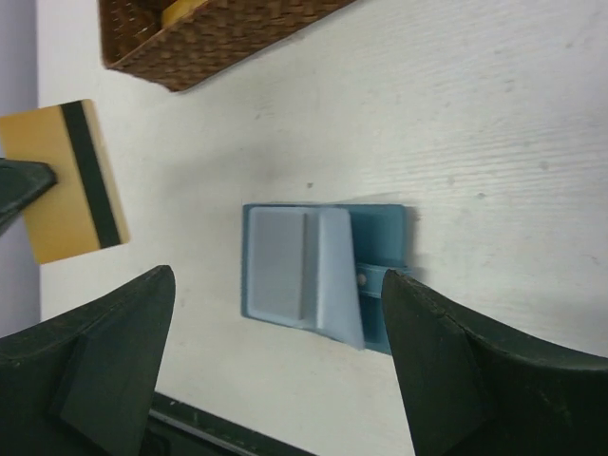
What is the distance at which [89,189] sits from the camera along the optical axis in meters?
0.23

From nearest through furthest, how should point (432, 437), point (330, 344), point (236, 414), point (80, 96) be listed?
point (432, 437), point (330, 344), point (236, 414), point (80, 96)

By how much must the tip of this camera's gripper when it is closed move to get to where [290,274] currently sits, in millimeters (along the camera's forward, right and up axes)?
(186, -1, -19)

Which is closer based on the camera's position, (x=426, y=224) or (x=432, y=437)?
(x=432, y=437)

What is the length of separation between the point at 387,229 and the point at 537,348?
0.682 feet

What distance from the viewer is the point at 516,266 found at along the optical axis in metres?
0.25

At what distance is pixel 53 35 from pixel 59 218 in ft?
1.79

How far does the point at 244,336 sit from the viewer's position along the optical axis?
384mm

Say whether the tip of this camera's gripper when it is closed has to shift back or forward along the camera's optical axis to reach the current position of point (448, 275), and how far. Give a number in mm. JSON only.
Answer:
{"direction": "forward", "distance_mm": 128}

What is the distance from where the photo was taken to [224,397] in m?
0.40

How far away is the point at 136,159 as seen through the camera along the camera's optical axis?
1.591ft

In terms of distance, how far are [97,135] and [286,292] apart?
0.601ft

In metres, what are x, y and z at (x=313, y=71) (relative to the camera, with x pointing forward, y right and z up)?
(0.338, 0.007, 0.128)

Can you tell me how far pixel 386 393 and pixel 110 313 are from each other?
253 millimetres

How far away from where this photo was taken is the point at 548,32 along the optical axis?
0.24 metres

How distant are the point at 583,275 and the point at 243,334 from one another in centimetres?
27.0

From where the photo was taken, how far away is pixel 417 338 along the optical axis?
0.11 m

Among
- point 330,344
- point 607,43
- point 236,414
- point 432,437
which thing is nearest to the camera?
point 432,437

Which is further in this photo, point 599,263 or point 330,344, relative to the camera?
point 330,344

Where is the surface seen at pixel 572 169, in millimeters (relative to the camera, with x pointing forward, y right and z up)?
(237, 151, 33)

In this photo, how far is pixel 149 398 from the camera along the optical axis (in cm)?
12.2

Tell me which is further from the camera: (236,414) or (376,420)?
(236,414)

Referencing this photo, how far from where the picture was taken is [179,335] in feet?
1.45

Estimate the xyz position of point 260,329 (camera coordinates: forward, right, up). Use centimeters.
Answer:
(37.3, -3.9, -9.2)

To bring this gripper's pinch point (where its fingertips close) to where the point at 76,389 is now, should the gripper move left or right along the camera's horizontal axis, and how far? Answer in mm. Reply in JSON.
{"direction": "left", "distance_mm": 34}

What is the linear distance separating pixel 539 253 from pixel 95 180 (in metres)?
0.26

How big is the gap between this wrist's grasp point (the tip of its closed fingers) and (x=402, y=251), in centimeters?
15.3
